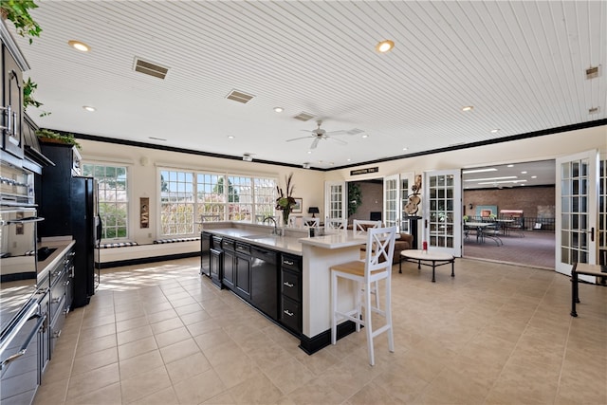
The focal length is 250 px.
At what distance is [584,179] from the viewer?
14.5ft

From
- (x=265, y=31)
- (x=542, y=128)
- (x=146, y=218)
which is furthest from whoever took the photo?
(x=146, y=218)

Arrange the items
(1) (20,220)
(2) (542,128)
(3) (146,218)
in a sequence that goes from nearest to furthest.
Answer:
(1) (20,220) → (2) (542,128) → (3) (146,218)

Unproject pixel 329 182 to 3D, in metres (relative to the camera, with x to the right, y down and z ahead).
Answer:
(1.04, -0.79, 9.76)

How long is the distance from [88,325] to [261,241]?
7.02ft

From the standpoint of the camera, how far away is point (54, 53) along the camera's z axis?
7.89 feet

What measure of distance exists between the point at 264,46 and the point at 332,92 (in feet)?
4.00

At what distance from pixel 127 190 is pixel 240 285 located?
4.33 meters

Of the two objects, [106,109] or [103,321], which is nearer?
[103,321]

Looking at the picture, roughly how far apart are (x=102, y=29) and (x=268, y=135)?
130 inches

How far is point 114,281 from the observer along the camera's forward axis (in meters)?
4.43

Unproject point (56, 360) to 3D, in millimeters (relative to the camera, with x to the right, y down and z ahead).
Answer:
(-2157, 1383, 2145)

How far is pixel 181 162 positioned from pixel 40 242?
3.85 metres

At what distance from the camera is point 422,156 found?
7004 millimetres

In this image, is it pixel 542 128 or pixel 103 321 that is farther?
pixel 542 128

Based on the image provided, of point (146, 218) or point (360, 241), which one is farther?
point (146, 218)

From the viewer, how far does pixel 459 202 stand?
628 cm

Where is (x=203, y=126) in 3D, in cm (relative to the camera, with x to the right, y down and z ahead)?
(-191, -145, 470)

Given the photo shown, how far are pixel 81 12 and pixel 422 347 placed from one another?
4.08 m

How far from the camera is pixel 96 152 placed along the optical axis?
541 cm

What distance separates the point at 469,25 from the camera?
2.09 meters

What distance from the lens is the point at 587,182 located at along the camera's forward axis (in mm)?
4332

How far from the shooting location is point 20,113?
172 cm
